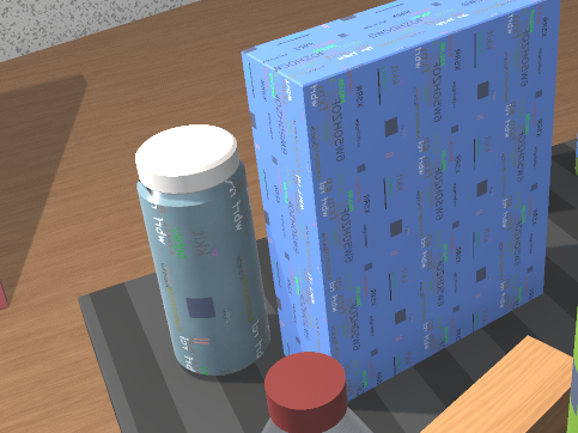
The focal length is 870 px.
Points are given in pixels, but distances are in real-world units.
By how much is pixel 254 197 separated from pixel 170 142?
146.1cm

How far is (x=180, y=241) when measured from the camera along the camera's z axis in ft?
1.62

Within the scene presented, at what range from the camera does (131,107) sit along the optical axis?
2.43 metres

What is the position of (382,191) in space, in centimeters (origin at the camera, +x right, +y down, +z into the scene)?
(5.0, -1.3, 46.4)

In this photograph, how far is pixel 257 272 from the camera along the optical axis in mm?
535

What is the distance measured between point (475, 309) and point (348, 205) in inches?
5.77

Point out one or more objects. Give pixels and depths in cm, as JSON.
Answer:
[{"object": "block", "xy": [500, 420], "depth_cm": 45.7}, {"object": "jar", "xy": [204, 248], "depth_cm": 49.6}, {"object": "box", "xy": [407, 170], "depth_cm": 46.7}]

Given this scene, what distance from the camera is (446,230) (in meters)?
0.51

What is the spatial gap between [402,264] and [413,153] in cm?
7.0

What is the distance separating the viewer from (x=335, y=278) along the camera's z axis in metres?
0.47

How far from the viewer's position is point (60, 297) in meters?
1.73

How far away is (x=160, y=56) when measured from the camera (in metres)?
2.72

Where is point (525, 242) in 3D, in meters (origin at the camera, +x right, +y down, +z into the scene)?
(0.151, 0.016, 0.552)

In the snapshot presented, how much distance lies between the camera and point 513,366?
1.602 feet
